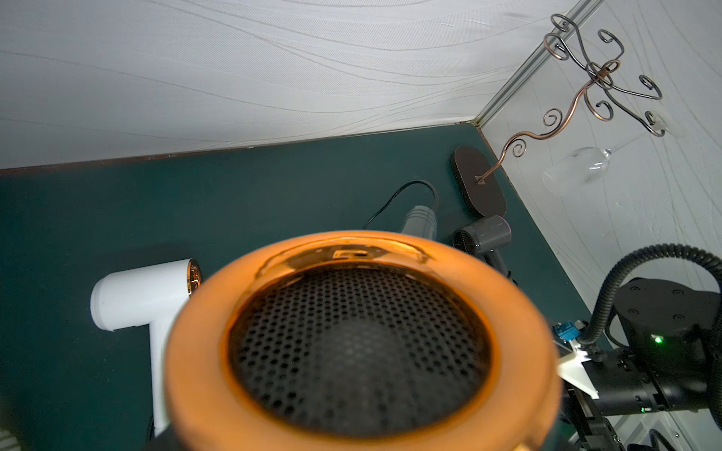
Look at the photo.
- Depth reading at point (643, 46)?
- 512 millimeters
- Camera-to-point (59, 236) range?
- 388 millimeters
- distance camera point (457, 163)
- 686 millimeters
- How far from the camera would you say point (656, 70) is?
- 503 millimeters
